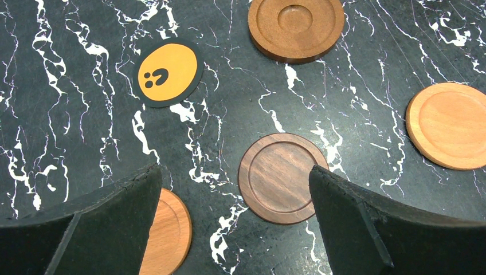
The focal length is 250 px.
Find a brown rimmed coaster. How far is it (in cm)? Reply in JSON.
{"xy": [281, 157], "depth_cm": 24.7}
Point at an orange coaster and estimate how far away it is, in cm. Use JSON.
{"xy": [446, 111], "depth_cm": 24.7}
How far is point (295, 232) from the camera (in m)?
0.234
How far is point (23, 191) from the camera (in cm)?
26.4
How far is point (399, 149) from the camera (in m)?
0.247
